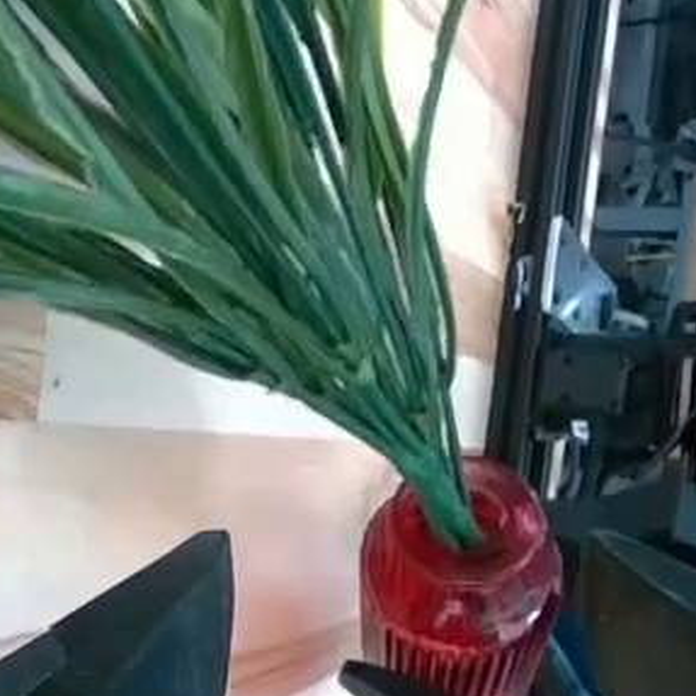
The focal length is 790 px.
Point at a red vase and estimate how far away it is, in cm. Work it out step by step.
Location: (459, 609)
Endpoints: (423, 680), (498, 465)
Size in pixels = √((498 − 423)² + (680 − 465)²) = 228 px
Real size ≈ 5.5 cm
Distance = focal length × real size / size in pixels = 790 × 5.5 / 228 = 19.1 cm
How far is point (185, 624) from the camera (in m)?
0.08
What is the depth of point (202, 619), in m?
0.09
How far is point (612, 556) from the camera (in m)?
0.10
